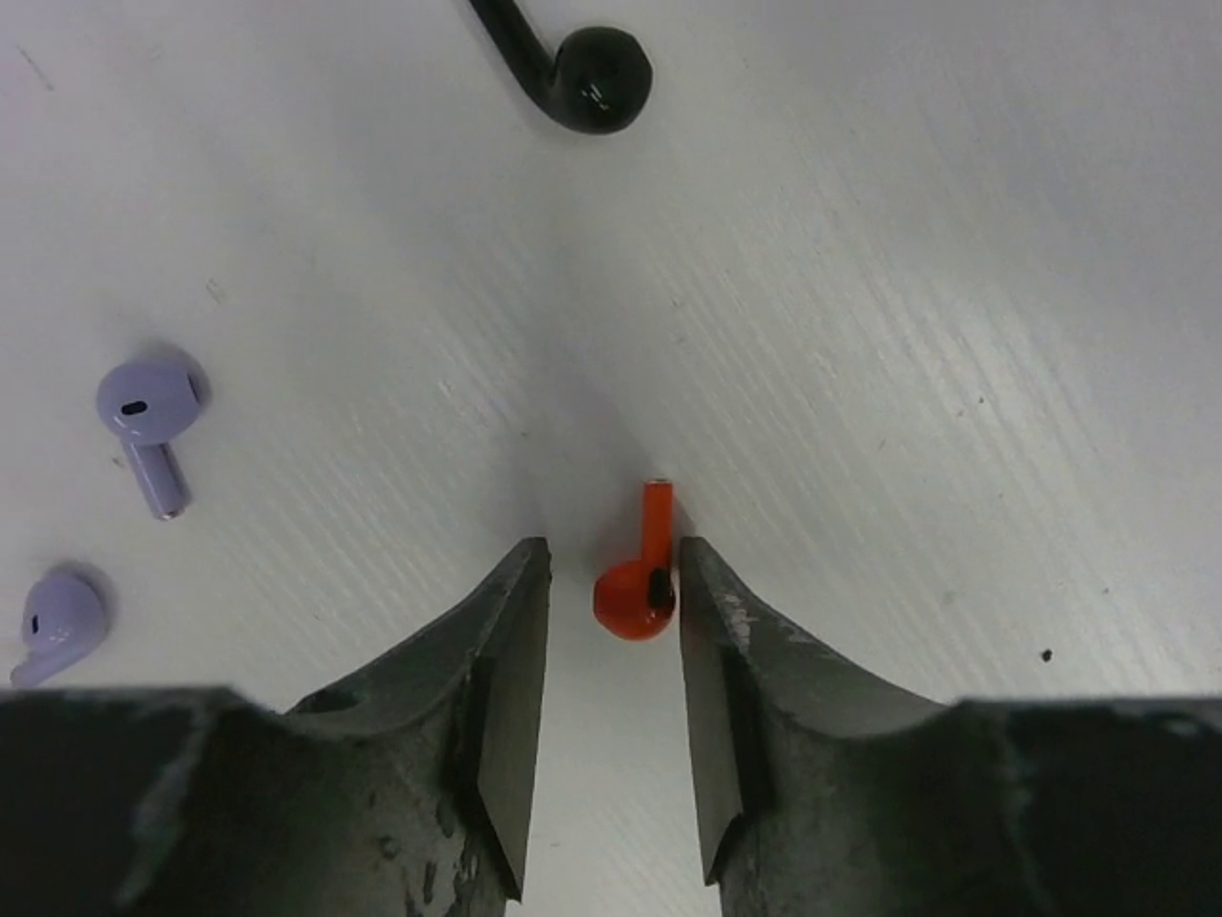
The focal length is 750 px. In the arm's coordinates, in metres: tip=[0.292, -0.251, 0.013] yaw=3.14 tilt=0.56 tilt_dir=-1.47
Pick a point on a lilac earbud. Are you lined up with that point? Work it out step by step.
Lilac earbud: at (65, 616)
Where the gripper would land: (611, 551)
Offset right in the image ≈ -0.113 m
Offset up in the image ≈ -0.013 m
Image right, in the arm's axes = (cos(yaw), sin(yaw)) = (cos(3.14), sin(3.14)) = (-1.000, 0.002)
Image up, in the arm's axes = (-sin(yaw), cos(yaw)) = (-0.002, -1.000)
Move = offset right · image right + offset up · image up = -0.113 · (-1.000, 0.002) + (-0.013) · (-0.002, -1.000) = (0.113, 0.013) m
Goal = tip + move = (0.292, -0.251) + (0.113, 0.013) = (0.405, -0.238) m
Distance to move = √(0.113² + 0.013²) = 0.114 m
Lined up (within 0.02 m)? 0.114 ≥ 0.02, so no
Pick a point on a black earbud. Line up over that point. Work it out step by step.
Black earbud: at (592, 90)
Where the gripper would land: (611, 551)
Offset right in the image ≈ -0.001 m
Offset up in the image ≈ 0.083 m
Image right, in the arm's axes = (cos(yaw), sin(yaw)) = (cos(3.14), sin(3.14)) = (-1.000, 0.002)
Image up, in the arm's axes = (-sin(yaw), cos(yaw)) = (-0.002, -1.000)
Move = offset right · image right + offset up · image up = -0.001 · (-1.000, 0.002) + 0.083 · (-0.002, -1.000) = (0.001, -0.083) m
Goal = tip + move = (0.292, -0.251) + (0.001, -0.083) = (0.293, -0.334) m
Distance to move = √(0.001² + (-0.083)²) = 0.083 m
Lined up to begin with (within 0.02 m)? 0.083 ≥ 0.02, so no
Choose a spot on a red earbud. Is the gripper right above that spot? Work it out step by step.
Red earbud: at (634, 593)
Where the gripper would land: (611, 551)
Offset right in the image ≈ 0.005 m
Offset up in the image ≈ -0.006 m
Image right, in the arm's axes = (cos(yaw), sin(yaw)) = (cos(3.14), sin(3.14)) = (-1.000, 0.002)
Image up, in the arm's axes = (-sin(yaw), cos(yaw)) = (-0.002, -1.000)
Move = offset right · image right + offset up · image up = 0.005 · (-1.000, 0.002) + (-0.006) · (-0.002, -1.000) = (-0.005, 0.006) m
Goal = tip + move = (0.292, -0.251) + (-0.005, 0.006) = (0.287, -0.245) m
Distance to move = √((-0.005)² + 0.006²) = 0.008 m
Lined up (within 0.02 m)? 0.008 < 0.02, so yes
